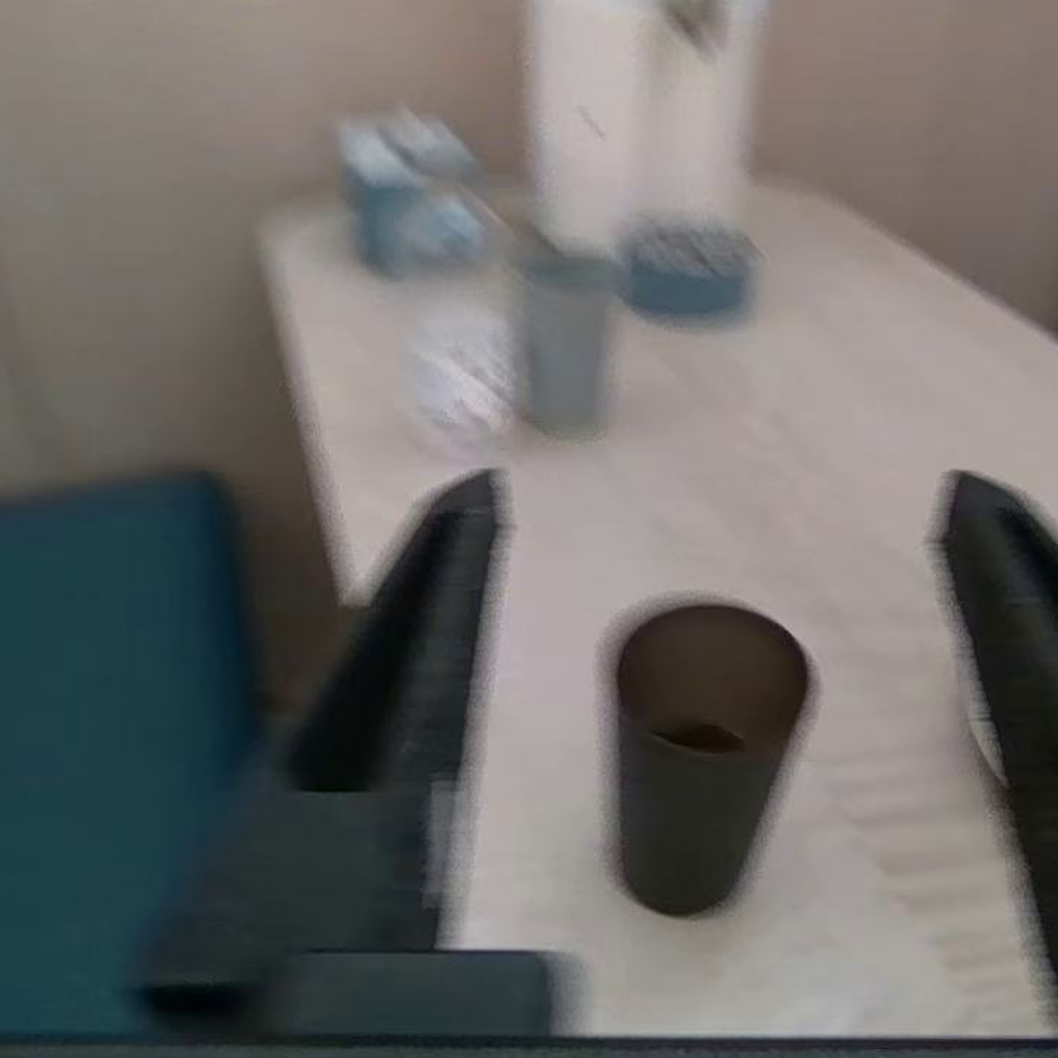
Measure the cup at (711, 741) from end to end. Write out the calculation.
Physical size: about 12.5 cm
Endpoints: (711, 604), (711, 913)
Size in pixels = 913 - 604 = 309 px
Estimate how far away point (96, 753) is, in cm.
81.0
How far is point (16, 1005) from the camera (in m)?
0.636
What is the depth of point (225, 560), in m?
1.052
